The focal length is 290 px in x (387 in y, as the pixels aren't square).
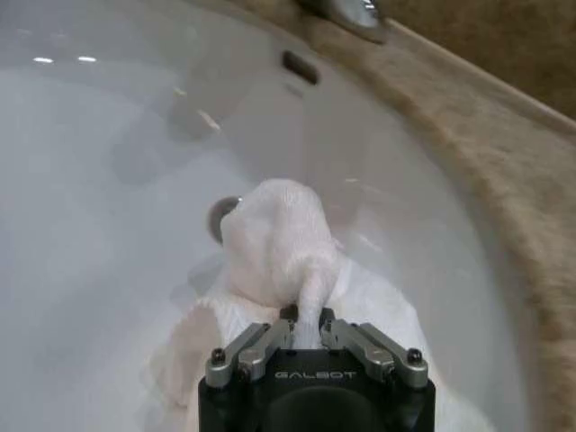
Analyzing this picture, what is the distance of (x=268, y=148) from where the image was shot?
37.5cm

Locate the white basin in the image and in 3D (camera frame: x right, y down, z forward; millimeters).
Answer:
(100,181), at (-195, -28, 297)

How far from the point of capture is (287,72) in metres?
0.342

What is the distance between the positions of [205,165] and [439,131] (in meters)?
0.263

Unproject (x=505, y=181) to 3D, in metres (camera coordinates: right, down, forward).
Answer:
(0.160, -0.021, 0.216)

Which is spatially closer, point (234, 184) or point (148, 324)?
point (148, 324)

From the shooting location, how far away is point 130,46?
344 millimetres

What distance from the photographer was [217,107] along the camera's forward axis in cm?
37.8

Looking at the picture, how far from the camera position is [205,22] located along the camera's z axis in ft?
1.119

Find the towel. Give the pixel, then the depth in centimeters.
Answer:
(285, 243), 19.7 centimeters

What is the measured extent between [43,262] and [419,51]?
0.384m

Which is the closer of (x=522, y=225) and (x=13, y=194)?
(x=522, y=225)

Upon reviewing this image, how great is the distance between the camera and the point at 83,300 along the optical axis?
0.689 feet

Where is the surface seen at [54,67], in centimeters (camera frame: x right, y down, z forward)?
(-25.6, -12.2, 31.4)

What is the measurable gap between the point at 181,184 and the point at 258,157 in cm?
9.9

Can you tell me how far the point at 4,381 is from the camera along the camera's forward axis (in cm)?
17.4

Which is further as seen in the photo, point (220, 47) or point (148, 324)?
point (220, 47)

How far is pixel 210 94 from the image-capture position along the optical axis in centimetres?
37.4

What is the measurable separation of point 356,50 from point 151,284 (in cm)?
25.3
